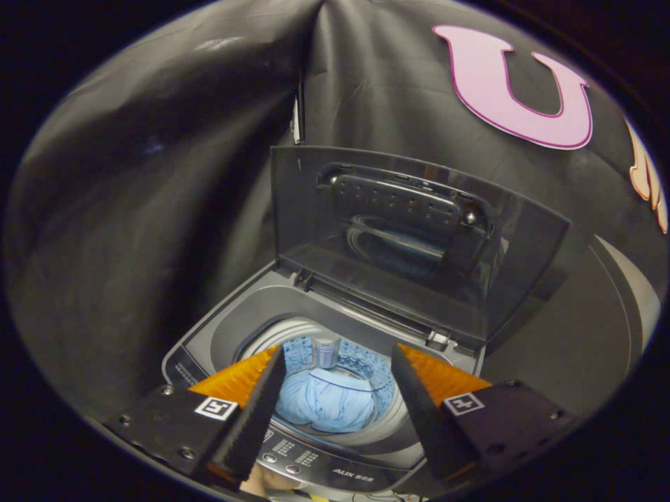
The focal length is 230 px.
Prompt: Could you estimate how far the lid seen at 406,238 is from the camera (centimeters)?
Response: Roughly 23.2 centimeters

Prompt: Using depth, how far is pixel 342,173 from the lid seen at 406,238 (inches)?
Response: Roughly 4.1 inches

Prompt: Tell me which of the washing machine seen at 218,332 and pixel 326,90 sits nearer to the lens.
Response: The washing machine seen at 218,332

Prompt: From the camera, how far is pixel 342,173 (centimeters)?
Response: Roughly 23.2 centimeters

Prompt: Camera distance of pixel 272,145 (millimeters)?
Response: Roughly 397 millimeters

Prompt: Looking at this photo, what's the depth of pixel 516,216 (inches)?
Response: Roughly 6.3 inches

